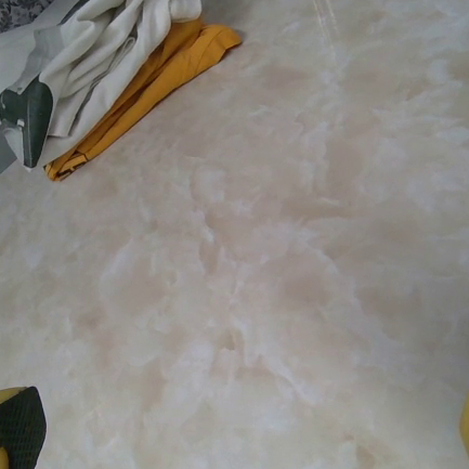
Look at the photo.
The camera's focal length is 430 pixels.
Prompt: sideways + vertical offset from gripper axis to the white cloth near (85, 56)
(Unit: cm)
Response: Move the gripper 14.1 cm left and 6.3 cm up.

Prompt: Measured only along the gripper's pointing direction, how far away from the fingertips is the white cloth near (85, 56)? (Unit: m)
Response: That'd be 0.331 m.

